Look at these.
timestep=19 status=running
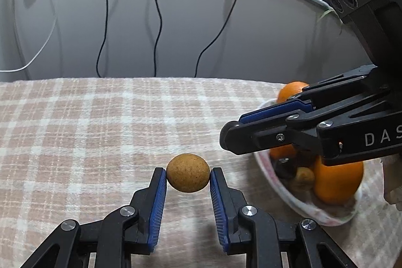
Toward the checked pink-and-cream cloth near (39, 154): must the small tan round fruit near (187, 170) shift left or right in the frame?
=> left
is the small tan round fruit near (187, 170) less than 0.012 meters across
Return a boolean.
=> false
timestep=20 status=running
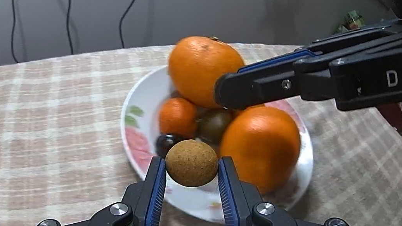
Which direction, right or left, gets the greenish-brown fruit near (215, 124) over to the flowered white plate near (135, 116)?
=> left
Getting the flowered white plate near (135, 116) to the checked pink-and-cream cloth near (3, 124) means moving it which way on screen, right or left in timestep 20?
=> left
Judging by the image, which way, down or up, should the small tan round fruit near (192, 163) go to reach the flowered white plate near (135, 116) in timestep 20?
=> up
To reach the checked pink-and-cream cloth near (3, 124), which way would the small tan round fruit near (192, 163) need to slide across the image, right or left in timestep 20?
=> left
